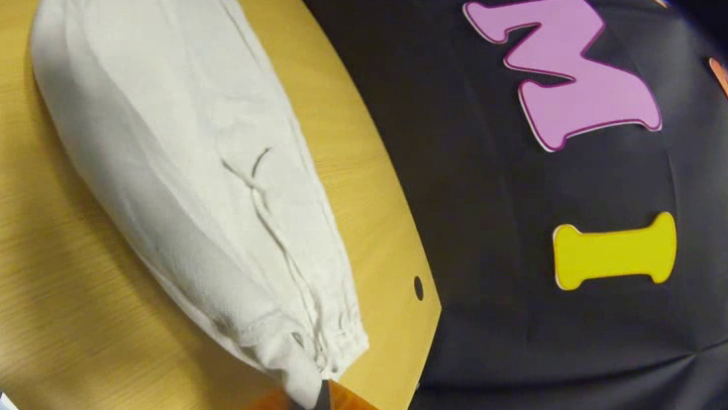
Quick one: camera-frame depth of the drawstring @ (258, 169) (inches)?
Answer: I'd estimate 11.1 inches.
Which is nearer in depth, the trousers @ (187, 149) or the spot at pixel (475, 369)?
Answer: the trousers @ (187, 149)
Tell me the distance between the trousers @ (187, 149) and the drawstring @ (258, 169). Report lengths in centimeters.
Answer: approx 8.1 centimeters
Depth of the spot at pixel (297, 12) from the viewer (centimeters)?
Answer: Roughly 62.1 centimeters.
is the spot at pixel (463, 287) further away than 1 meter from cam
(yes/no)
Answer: no
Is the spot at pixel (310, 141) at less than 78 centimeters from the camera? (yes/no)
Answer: yes
